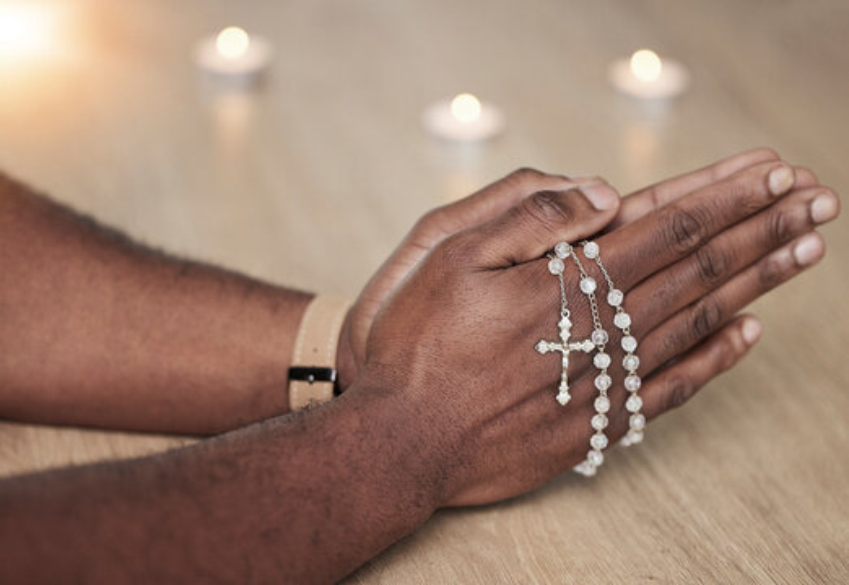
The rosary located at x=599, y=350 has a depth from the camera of 24.3 in.
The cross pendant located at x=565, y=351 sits 24.0 in from the camera.
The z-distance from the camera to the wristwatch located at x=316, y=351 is 27.1 in.
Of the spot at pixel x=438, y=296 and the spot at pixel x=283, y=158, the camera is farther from the spot at pixel x=283, y=158.
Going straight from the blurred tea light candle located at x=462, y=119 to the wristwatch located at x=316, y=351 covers 10.0 in.
